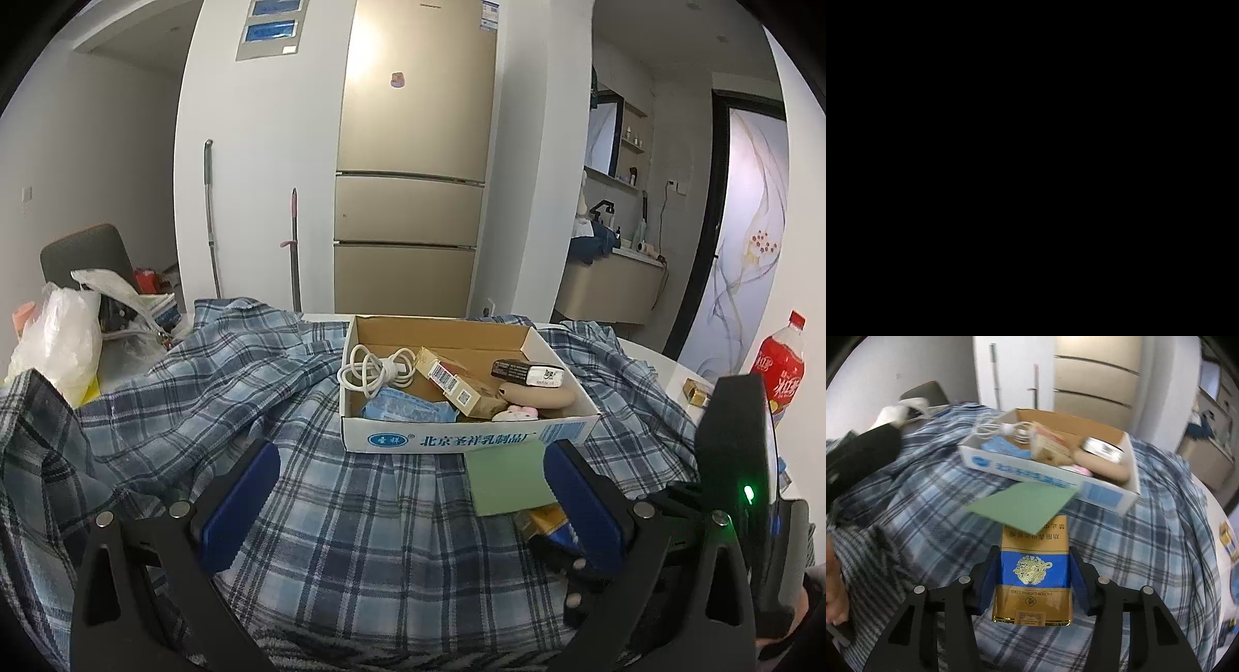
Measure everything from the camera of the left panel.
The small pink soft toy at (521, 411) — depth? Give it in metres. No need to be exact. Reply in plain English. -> The small pink soft toy at (521, 411) appears at a camera distance of 0.28 m.
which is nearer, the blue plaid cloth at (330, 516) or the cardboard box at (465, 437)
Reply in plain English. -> Between the blue plaid cloth at (330, 516) and the cardboard box at (465, 437), the one that comes first in depth is the blue plaid cloth.
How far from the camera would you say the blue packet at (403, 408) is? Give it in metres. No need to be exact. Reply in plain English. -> In camera coordinates, the blue packet at (403, 408) has a depth of 0.27 m.
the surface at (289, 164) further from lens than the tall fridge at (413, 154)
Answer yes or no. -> yes
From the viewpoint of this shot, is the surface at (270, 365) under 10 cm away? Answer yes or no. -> no
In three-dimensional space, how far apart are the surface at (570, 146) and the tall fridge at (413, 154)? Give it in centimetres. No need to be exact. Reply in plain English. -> A straight line from the surface at (570, 146) to the tall fridge at (413, 154) would be 71 cm long.
